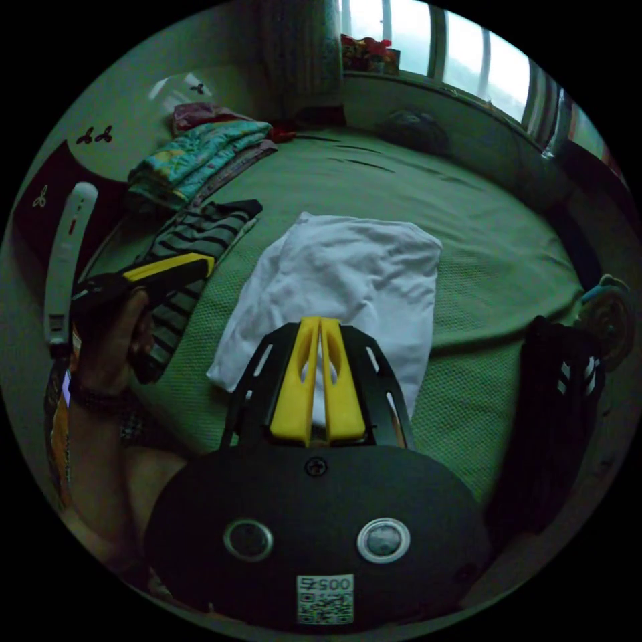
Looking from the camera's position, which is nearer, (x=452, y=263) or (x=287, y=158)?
(x=452, y=263)

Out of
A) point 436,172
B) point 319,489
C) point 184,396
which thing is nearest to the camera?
point 319,489

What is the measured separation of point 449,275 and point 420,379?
0.668 ft

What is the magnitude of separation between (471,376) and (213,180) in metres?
0.78

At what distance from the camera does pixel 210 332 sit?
25.4 centimetres

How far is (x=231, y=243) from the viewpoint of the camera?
0.30 meters

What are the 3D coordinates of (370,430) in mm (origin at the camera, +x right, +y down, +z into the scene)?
(17, 37, 60)

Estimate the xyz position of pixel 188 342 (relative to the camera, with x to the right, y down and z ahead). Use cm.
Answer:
(-21.2, 2.6, 25.3)

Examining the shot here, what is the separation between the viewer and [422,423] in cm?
20.6

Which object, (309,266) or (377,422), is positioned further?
(309,266)

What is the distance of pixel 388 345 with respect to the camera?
0.23m

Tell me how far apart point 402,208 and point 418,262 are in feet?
0.61

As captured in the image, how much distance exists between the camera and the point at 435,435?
201mm

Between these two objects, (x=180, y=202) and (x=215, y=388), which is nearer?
(x=215, y=388)

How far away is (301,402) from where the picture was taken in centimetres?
7.0

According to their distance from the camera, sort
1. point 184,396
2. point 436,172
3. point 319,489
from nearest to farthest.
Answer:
point 319,489 → point 184,396 → point 436,172

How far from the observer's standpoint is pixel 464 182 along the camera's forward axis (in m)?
0.50

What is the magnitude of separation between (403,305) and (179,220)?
51.6cm

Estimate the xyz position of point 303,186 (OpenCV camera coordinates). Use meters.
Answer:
(-0.049, -0.357, 0.405)

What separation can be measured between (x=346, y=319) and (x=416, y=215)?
32.1 centimetres

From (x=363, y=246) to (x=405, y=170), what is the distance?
1.694ft

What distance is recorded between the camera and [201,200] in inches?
15.90

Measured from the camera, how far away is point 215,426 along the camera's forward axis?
8.28 inches
